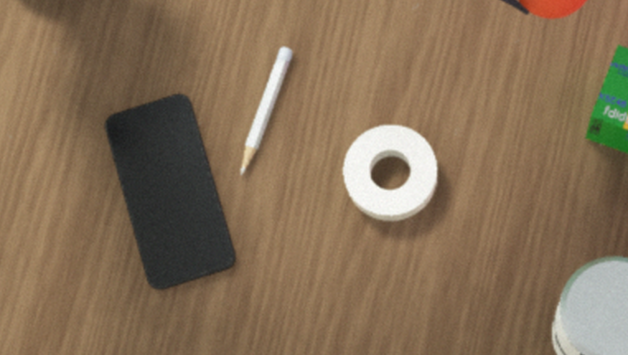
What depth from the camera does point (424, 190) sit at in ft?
3.856

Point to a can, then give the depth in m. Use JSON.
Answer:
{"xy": [610, 319], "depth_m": 1.046}

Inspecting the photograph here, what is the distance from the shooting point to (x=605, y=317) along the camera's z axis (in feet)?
3.435

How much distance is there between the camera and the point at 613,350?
104.1 cm

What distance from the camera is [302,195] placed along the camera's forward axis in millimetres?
1203

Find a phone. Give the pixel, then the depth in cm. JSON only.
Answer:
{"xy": [170, 192], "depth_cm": 120.6}
